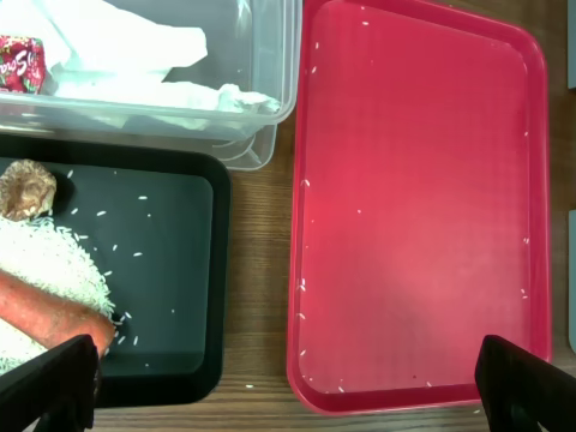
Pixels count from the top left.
From this vantage point, how far off is the spot at (97,183)? Answer: 12 in
Find the distance between the spot at (160,288) and the camera. Answer: 13 in
Would you say the spot at (233,312) is behind the spot at (29,214), depth-wise, from the camera's view? Answer: yes
